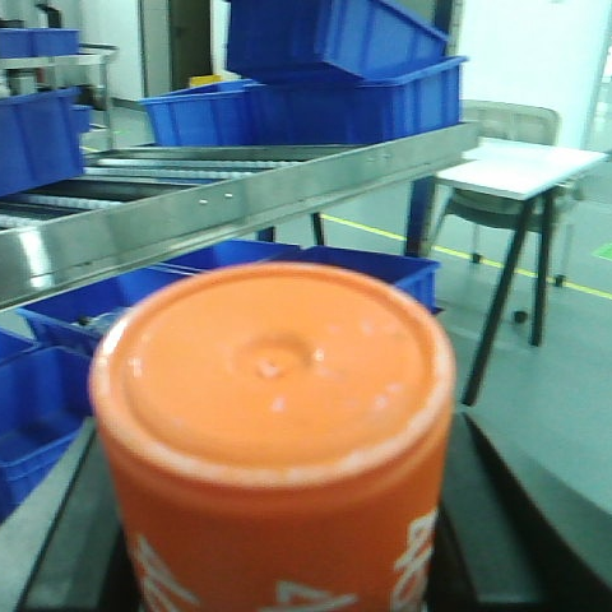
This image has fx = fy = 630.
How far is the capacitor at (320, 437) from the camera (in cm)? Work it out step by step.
Physical size ≈ 4.2 cm
Edges: (101, 437), (448, 437)
Size in the image = 448 − 101 = 347 px
Depth = focal length × physical size ÷ size in the image = 630 × 4.2 ÷ 347 = 7.6 cm
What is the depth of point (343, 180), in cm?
108.5
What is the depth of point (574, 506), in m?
0.081
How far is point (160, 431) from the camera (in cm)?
7.3
